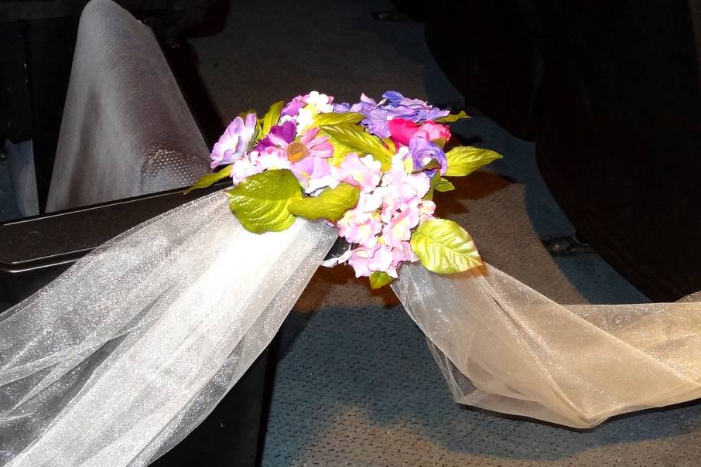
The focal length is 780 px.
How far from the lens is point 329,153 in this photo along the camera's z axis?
0.78 m

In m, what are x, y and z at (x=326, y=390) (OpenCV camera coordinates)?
(-0.05, 0.31, 1.54)

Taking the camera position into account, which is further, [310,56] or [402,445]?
[310,56]

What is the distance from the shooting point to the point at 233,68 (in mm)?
2472

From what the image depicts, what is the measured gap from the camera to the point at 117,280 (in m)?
0.82

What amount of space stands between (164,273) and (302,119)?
0.71ft

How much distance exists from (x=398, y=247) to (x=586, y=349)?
45cm

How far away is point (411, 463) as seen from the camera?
1.42 m

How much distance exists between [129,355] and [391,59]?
1976 millimetres

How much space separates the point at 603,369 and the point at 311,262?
0.53 m

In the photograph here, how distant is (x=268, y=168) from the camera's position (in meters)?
0.77

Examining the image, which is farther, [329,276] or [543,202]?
[543,202]

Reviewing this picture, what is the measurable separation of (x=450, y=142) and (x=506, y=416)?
0.82 m

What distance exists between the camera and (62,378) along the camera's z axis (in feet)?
2.74

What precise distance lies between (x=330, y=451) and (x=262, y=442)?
0.12 m

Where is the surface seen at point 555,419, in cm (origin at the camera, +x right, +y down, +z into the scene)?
(32, 29, 123)

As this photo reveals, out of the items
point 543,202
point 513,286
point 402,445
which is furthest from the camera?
point 543,202

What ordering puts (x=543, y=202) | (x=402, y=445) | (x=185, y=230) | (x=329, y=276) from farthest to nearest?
(x=543, y=202)
(x=329, y=276)
(x=402, y=445)
(x=185, y=230)

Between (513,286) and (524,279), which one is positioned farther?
(524,279)

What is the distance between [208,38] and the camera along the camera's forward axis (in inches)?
104

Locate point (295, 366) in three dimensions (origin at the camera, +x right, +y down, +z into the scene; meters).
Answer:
(-0.11, 0.27, 1.58)

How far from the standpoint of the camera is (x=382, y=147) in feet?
2.57

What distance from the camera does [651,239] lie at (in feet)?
5.04
